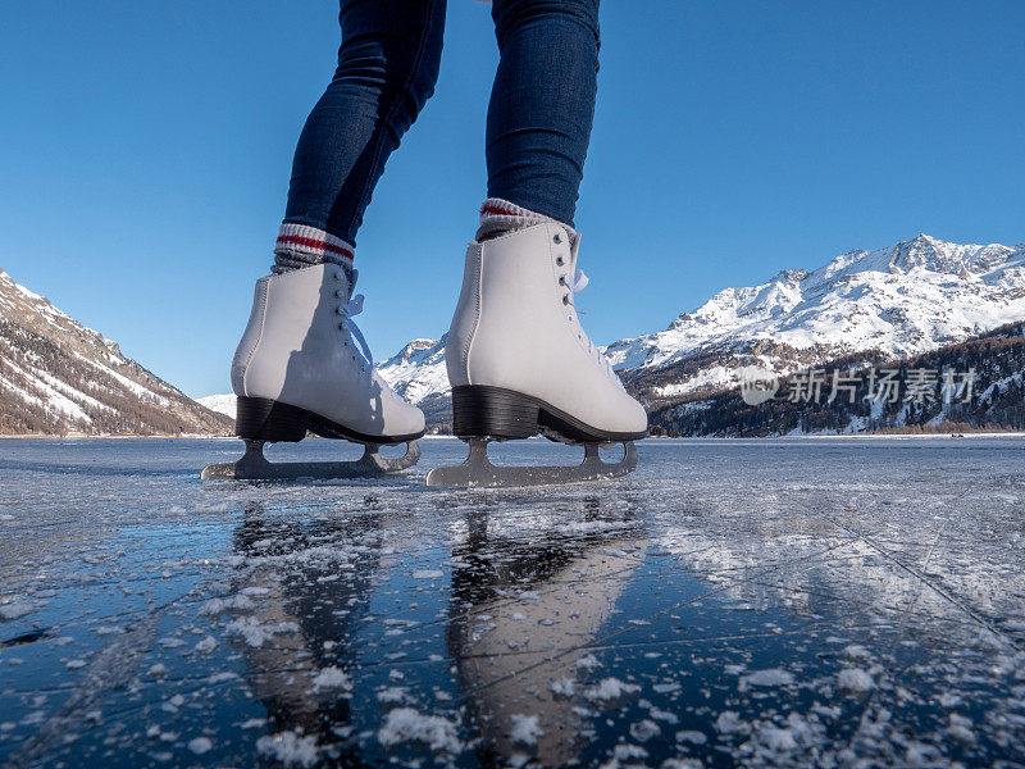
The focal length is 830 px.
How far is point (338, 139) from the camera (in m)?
0.882
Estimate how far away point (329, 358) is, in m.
0.925
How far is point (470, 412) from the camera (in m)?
0.760
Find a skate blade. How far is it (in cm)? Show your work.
Location: (308, 469)
Edge pixels: (200, 474), (418, 459)
Size in the image = √((418 − 200)² + (474 − 459)²) = 219 px
True size ≈ 26.3 cm
Depth = focal length × true size / size in the image = 830 × 26.3 / 219 = 99.7 cm
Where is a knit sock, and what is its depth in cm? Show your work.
Location: (509, 219)
Edge pixels: (481, 218), (575, 232)
Size in the image = √((575 − 481)² + (232 − 218)²) = 95 px
True size ≈ 9.0 cm
Depth = focal length × true size / size in the image = 830 × 9.0 / 95 = 78.6 cm
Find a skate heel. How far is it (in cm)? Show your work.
Location: (492, 413)
Edge pixels: (452, 408), (536, 418)
Size in the image = √((536 − 452)² + (418 − 408)²) = 85 px
True size ≈ 7.7 cm
Depth = focal length × true size / size in the image = 830 × 7.7 / 85 = 75.2 cm
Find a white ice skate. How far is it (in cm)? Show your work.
Location: (532, 364)
Edge pixels: (509, 233), (550, 482)
Size in the image = √((550 − 509)² + (482 − 233)²) = 252 px
True size ≈ 23.6 cm
Depth = focal length × true size / size in the image = 830 × 23.6 / 252 = 77.7 cm
